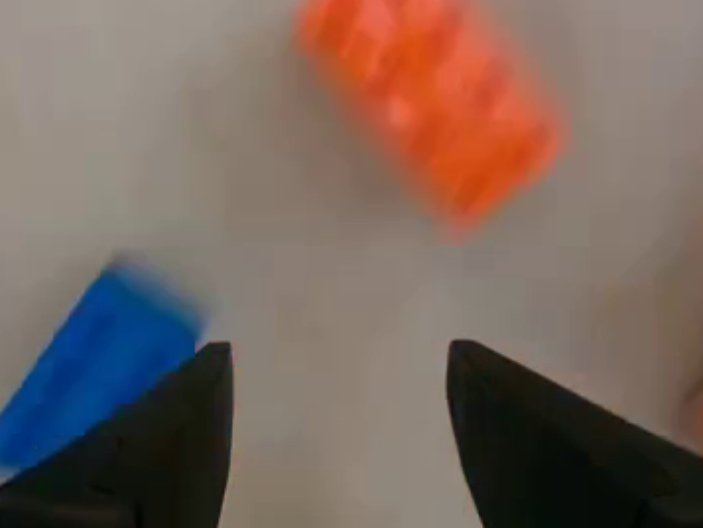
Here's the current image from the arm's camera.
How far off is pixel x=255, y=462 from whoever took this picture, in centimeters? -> 18.9 centimeters
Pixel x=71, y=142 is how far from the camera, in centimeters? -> 15.5 centimeters
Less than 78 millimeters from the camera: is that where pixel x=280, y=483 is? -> No
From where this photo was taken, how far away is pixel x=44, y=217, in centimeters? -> 16.0 centimeters
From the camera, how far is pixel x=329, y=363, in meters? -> 0.181 meters
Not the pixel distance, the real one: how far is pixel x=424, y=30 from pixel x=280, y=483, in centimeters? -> 13.3 centimeters
